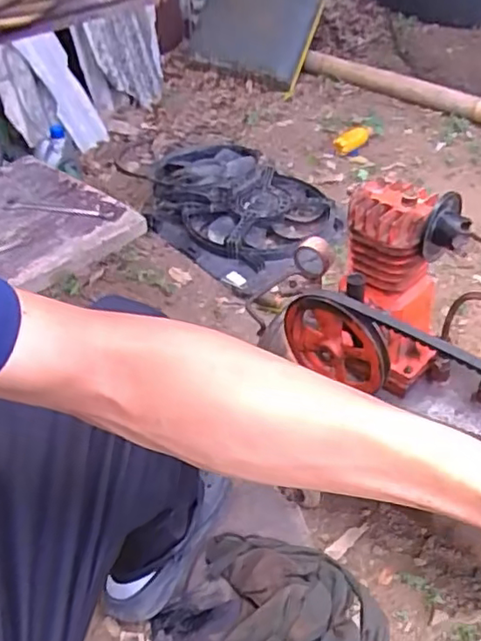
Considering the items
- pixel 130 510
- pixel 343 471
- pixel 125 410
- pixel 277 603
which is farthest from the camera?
pixel 277 603

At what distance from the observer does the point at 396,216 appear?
68.1cm

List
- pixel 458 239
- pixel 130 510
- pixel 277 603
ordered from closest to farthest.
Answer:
pixel 130 510 → pixel 458 239 → pixel 277 603

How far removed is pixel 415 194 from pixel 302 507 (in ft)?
1.85

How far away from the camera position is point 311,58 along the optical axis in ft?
7.91

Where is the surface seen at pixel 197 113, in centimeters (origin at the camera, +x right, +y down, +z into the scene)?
(-13.3, -70.2, 220.3)

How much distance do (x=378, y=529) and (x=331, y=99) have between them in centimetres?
187.8

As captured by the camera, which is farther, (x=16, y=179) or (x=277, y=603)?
(x=16, y=179)

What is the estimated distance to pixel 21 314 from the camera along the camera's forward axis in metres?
0.30

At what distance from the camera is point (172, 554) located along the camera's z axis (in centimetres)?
83.3

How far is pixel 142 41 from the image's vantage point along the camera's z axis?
2.11 meters

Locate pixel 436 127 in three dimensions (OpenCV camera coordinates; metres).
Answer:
(0.715, -0.679, 2.189)

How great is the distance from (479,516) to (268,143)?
1927mm

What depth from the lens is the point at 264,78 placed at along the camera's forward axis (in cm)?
233.0

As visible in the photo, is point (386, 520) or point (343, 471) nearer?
point (343, 471)

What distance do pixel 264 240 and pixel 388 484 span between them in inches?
53.69

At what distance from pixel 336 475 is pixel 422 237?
44.2 centimetres

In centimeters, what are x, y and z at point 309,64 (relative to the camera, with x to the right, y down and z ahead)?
(28.0, -96.9, 242.1)

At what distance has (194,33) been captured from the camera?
2.59 metres

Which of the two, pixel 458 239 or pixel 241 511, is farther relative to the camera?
pixel 241 511

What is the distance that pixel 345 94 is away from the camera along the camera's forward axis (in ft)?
7.84

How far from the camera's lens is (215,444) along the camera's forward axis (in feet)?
1.05

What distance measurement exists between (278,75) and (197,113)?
454 millimetres
